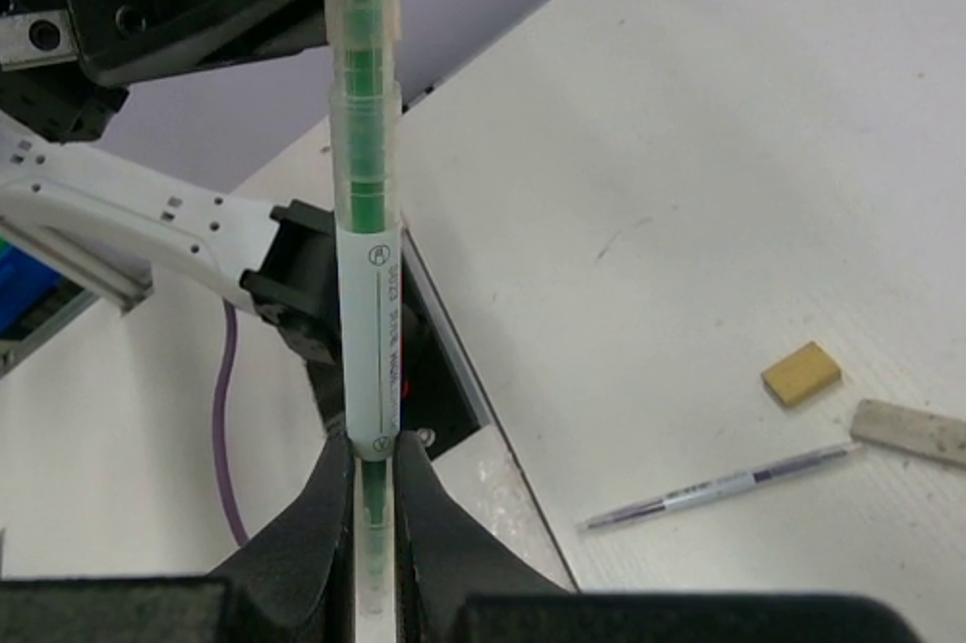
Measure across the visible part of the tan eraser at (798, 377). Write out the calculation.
True size ≈ 3.5 cm
Opposite edges: (772, 393), (831, 357)
Size in pixels = √((831 − 772)² + (393 − 357)²) = 69 px
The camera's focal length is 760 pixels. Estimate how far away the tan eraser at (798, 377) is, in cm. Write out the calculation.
Distance from the camera = focal length × true size ÷ size in pixels = 760 × 3.5 ÷ 69 = 38.6 cm
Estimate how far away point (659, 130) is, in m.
0.532
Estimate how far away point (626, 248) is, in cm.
50.4
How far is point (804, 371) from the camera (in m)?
0.398
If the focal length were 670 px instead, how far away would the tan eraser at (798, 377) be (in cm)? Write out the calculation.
Distance from the camera = focal length × true size ÷ size in pixels = 670 × 3.5 ÷ 69 = 34.0 cm
